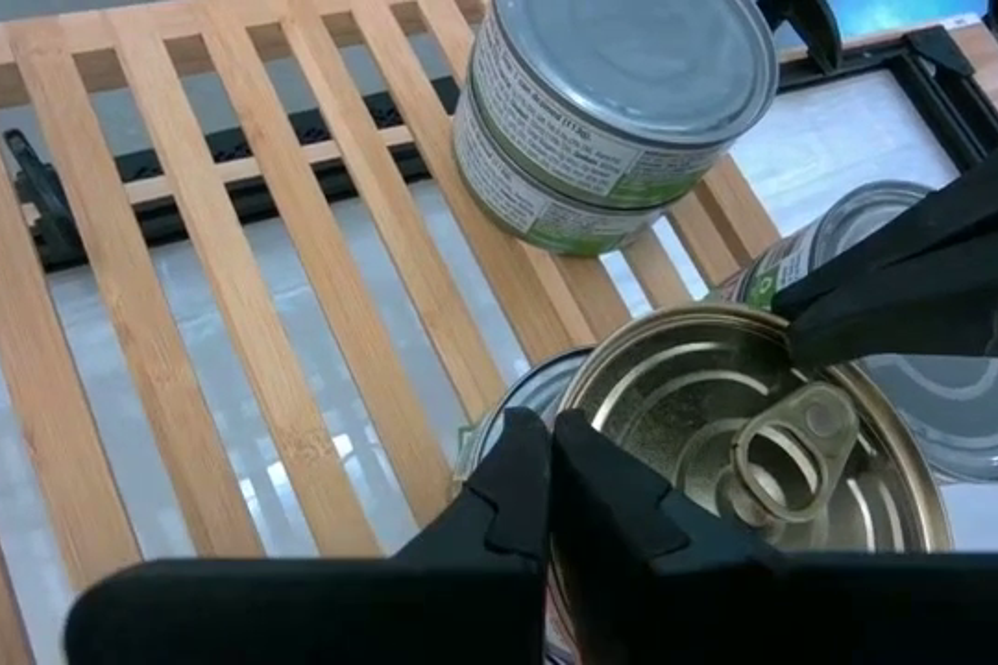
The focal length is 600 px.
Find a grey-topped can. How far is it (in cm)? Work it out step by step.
Pixel: (623, 85)
Endpoints: (479, 104), (769, 104)
Span in the image = 769 − 479 = 290 px
Actual span ≈ 8.2 cm
Depth = focal length × actual span ÷ span in the image = 600 × 8.2 ÷ 290 = 17.0 cm
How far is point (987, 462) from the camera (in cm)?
15.0
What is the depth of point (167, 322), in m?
0.17
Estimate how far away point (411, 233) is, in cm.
20.3
